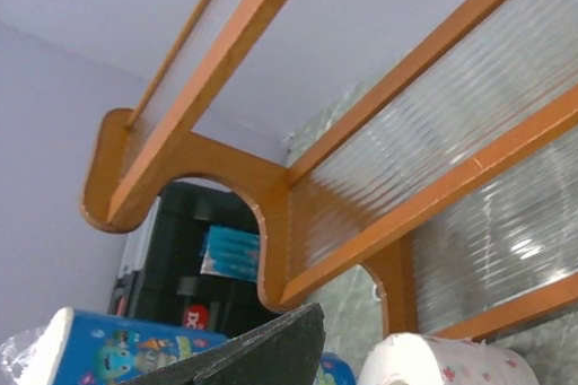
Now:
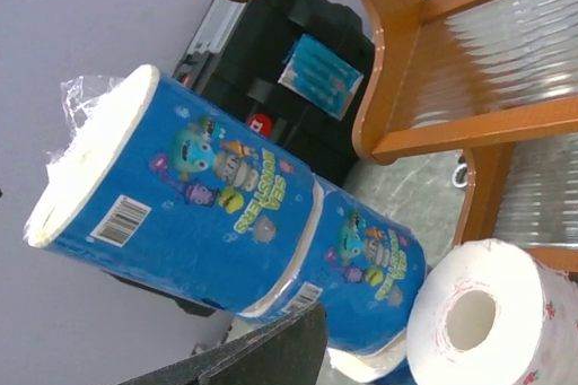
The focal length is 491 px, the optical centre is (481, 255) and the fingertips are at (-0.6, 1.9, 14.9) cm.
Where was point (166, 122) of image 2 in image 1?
[86, 346]
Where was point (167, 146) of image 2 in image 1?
[91, 364]
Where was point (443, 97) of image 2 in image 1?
[327, 233]
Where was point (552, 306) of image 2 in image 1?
[450, 369]
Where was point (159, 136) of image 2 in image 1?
[82, 359]
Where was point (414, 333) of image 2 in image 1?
out of view
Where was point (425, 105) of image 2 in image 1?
[314, 246]
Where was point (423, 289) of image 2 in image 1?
out of view
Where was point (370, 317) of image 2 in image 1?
out of view
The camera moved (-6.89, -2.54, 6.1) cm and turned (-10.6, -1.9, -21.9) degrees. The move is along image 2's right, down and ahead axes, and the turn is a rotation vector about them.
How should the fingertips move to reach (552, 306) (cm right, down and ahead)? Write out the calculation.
Same point in image 1: (450, 369)
Lens distortion: small
Without the rotation = (450, 369) rotated by (10.6, 1.9, 21.9) degrees = (444, 262)
Parallax in x = 444 − 552 = -108 px
Pixels from centre = 444 − 481 = -37 px
Depth = (focal length × move right − pixels from centre × move ahead) / parallax = (491 × (-6.89) − (-37) × 6.1) / (-108) = (-3382.99 − (-225.7)) / (-108) = -3157.29 / (-108) = 29.2 cm
Right of the camera = (x − centre x) × depth / focal length = (552 − 481) × 29.2 / 491 = 4.2 cm
Down from the camera = (y − centre y) × depth / focal length = (306 − 255) × 29.2 / 491 = 3.0 cm
Offset = (right, down, depth) − fingertips = (4.2, 3.0, 29.2) − (-0.6, 1.9, 14.9) = (4.8, 1.1, 14.3) cm
Between the fingers? no
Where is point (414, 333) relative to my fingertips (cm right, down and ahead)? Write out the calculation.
Same point in image 1: out of view, so can't triangulate
Estimated depth ≈ 33.9 cm
Right of the camera = (x − centre x) × depth / focal length = (414 − 481) × 33.9 / 491 = -4.6 cm
Down from the camera = (y − centre y) × depth / focal length = (333 − 255) × 33.9 / 491 = 5.4 cm
Offset = (right, down, depth) − fingertips = (-4.6, 5.4, 33.9) − (-0.6, 1.9, 14.9) = (-4.0, 3.5, 19.0) cm
Between the fingers? no
